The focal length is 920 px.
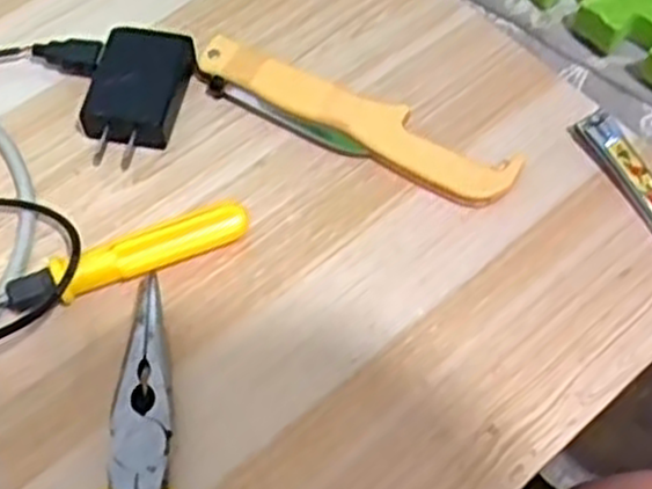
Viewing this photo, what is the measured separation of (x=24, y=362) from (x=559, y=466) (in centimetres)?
49.7

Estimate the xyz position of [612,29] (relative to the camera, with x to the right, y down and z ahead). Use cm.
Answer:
(15.4, -11.6, 49.8)

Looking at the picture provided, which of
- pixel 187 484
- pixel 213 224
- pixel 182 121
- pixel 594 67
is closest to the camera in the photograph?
pixel 187 484

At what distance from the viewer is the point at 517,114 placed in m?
0.438

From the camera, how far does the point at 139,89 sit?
40.9 centimetres

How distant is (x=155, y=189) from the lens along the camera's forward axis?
0.414m

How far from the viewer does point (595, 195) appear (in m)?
0.418

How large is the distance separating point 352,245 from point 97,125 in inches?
5.05

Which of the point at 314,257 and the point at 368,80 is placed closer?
the point at 314,257

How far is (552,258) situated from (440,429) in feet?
0.309

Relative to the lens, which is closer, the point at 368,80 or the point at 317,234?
the point at 317,234

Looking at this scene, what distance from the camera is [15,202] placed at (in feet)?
1.305

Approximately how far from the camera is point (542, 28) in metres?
0.540

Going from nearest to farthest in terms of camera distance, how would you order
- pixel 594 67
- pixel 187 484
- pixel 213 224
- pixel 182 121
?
pixel 187 484 → pixel 213 224 → pixel 182 121 → pixel 594 67

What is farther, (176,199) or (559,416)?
(176,199)

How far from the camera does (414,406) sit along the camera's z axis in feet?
1.182

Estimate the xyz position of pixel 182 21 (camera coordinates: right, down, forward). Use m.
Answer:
(-0.072, -0.111, 0.459)

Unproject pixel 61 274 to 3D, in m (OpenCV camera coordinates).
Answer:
(-0.105, 0.012, 0.365)

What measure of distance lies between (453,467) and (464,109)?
0.173 meters

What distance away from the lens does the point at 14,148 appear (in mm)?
414

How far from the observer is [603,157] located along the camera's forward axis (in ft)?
1.371

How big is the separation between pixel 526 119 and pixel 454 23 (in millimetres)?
65

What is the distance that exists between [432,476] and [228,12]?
25.3cm
